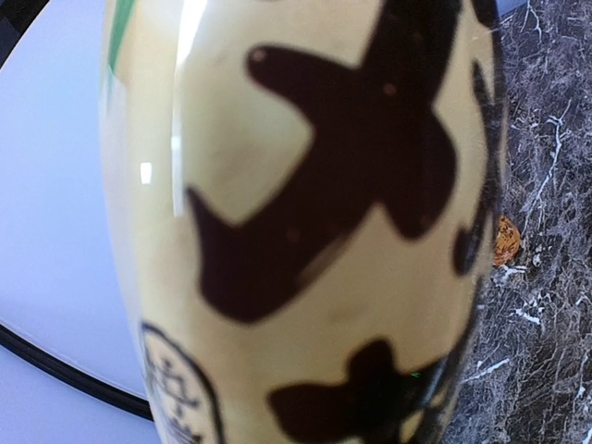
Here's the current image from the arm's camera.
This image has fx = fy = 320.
Which object lies further away from the lens, the spot at pixel <507, 165> or the spot at pixel <462, 426>? -> The spot at pixel <507, 165>.
What depth does the camera see the spot at pixel <27, 88> at? -> 0.463 metres.
Distance of the spot at pixel <545, 382> relative to the spot at pixel <69, 410>? -> 0.710 metres.
What depth would a depth sensor at the camera report for the spot at pixel <13, 268>? -> 0.470 metres.
How far is the spot at pixel <462, 426> from the spot at pixel <13, 268>? -> 0.798 metres.
Estimate how far from the lens the spot at pixel <545, 382> is. -> 0.221 metres.
From the camera's point of view, which is nearer: the spot at pixel <118, 414> or the spot at pixel <69, 410>? -> The spot at pixel <69, 410>.
If you measured straight from the spot at pixel <507, 165> to the spot at pixel <118, 414> with a ruler, what would you get? -> 0.824 metres.
